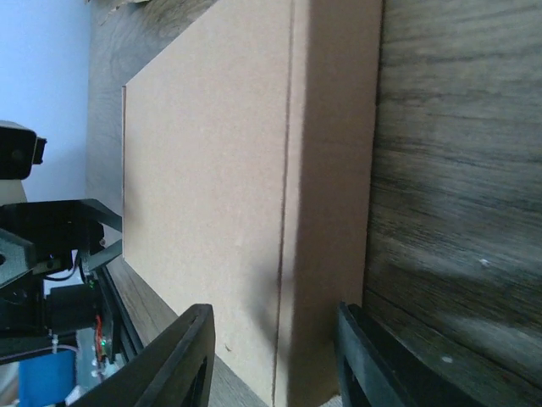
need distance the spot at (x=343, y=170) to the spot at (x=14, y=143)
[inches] 10.7 inches
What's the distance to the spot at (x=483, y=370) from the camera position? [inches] 3.1 inches
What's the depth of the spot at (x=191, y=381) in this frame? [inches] 3.0 inches
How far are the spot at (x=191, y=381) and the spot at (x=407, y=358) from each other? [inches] 1.9 inches
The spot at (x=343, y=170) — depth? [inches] 3.6 inches
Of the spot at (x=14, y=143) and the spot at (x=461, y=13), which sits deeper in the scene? The spot at (x=14, y=143)
